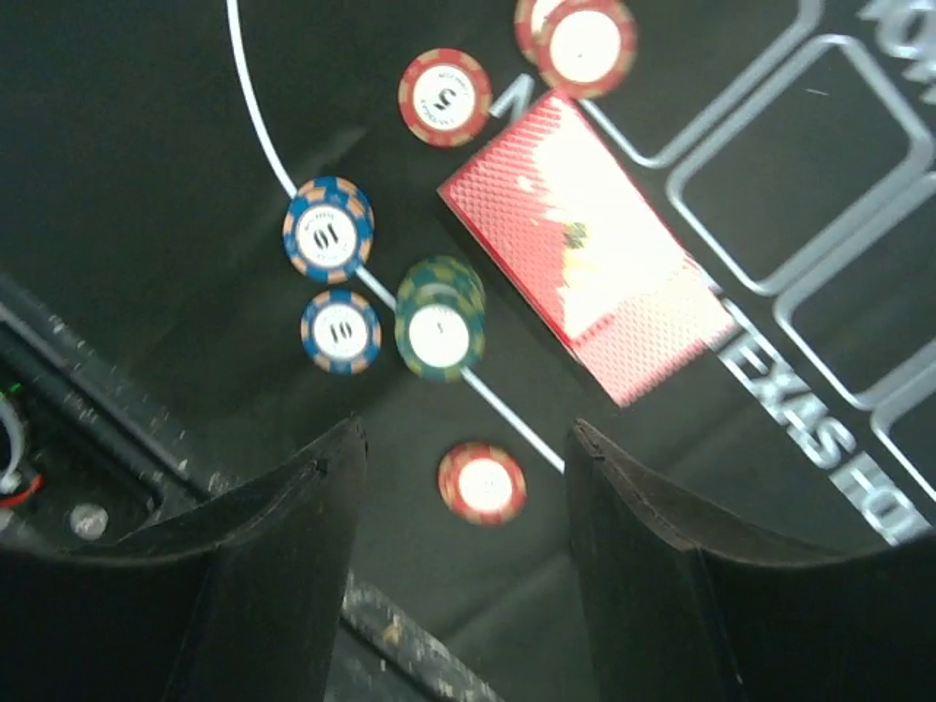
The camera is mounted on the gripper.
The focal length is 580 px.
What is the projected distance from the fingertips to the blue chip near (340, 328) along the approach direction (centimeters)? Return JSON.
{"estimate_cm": 11}
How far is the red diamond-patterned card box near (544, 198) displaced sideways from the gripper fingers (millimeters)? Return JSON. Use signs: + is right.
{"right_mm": 33}
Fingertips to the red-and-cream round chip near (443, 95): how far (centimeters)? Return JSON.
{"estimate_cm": 17}
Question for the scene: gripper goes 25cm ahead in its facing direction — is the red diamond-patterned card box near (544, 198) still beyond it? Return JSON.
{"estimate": false}
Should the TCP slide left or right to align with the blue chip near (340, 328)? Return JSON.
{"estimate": "left"}
